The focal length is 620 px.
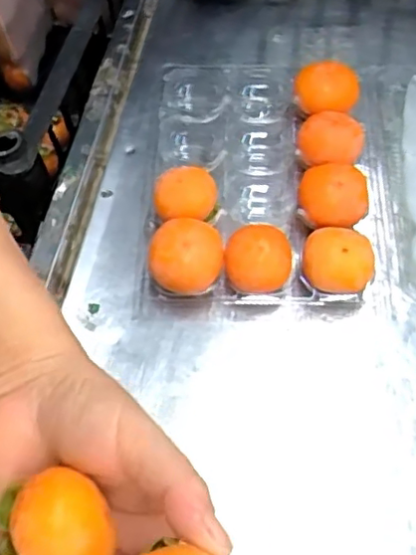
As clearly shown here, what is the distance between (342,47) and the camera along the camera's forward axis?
0.579 meters

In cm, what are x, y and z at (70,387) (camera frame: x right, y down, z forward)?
(-5.6, 4.5, 25.6)

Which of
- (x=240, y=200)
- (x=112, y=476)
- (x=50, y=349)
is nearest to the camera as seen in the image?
(x=112, y=476)

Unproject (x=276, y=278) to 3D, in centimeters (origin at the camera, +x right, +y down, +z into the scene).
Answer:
(4.7, 0.1, 42.6)

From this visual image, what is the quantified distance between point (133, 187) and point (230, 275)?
124mm

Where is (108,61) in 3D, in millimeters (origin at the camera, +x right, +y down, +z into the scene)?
(-86, -187, 525)

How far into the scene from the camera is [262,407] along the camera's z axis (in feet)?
1.402

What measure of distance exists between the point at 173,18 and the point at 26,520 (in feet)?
1.631

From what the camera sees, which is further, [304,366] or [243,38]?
[243,38]

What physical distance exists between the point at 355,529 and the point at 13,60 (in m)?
0.650

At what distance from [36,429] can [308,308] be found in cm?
24.1

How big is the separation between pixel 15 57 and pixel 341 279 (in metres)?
0.541

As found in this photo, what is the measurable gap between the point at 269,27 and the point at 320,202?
0.218m

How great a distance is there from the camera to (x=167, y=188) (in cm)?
45.0

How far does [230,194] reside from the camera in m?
0.491

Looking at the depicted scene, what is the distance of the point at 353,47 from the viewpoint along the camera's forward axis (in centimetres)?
58.0

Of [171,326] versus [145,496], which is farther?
[171,326]

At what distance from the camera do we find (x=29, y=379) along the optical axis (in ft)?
0.867

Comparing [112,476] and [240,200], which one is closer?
[112,476]

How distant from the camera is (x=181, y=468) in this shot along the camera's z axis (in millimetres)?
233

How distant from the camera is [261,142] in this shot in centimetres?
51.0

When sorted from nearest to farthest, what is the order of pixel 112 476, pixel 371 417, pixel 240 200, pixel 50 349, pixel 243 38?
pixel 112 476 < pixel 50 349 < pixel 371 417 < pixel 240 200 < pixel 243 38

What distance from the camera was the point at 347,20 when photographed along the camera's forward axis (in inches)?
22.93
